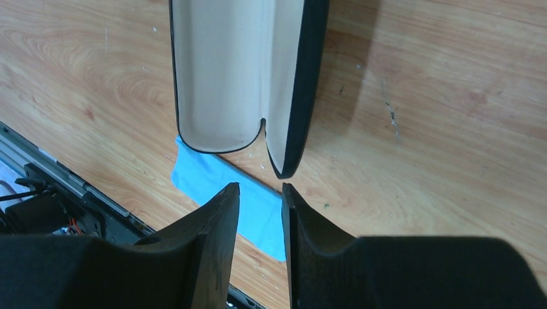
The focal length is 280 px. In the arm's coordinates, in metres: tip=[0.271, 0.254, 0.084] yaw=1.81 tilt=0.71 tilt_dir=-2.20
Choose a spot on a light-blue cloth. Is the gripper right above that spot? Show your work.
Light-blue cloth: at (202, 175)
Going straight down, the gripper lands at: (306, 153)
Offset right in the image ≈ -0.105 m
Offset up in the image ≈ -0.041 m
Image right, in the arm's axes = (cos(yaw), sin(yaw)) = (cos(1.81), sin(1.81)) = (-0.237, 0.972)
Image up, in the arm's axes = (-sin(yaw), cos(yaw)) = (-0.972, -0.237)
Move = offset right × image right + offset up × image up = -0.105 × (-0.237, 0.972) + (-0.041) × (-0.972, -0.237) = (0.065, -0.092) m
Target = tip + move = (0.271, 0.254) + (0.065, -0.092) = (0.336, 0.162) m
Distance to move = √(0.065² + (-0.092)²) = 0.113 m
Lined up (within 0.02 m)? 0.113 ≥ 0.02, so no
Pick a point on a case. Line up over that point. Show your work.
Case: at (248, 43)
Going straight down, the gripper lands at: (306, 153)
Offset right in the image ≈ -0.045 m
Offset up in the image ≈ 0.075 m
Image right, in the arm's axes = (cos(yaw), sin(yaw)) = (cos(1.81), sin(1.81)) = (-0.237, 0.972)
Image up, in the arm's axes = (-sin(yaw), cos(yaw)) = (-0.972, -0.237)
Move = offset right × image right + offset up × image up = -0.045 × (-0.237, 0.972) + 0.075 × (-0.972, -0.237) = (-0.062, -0.062) m
Target = tip + move = (0.271, 0.254) + (-0.062, -0.062) = (0.209, 0.192) m
Distance to move = √((-0.062)² + (-0.062)²) = 0.088 m
Lined up already (within 0.02 m)? 0.088 ≥ 0.02, so no
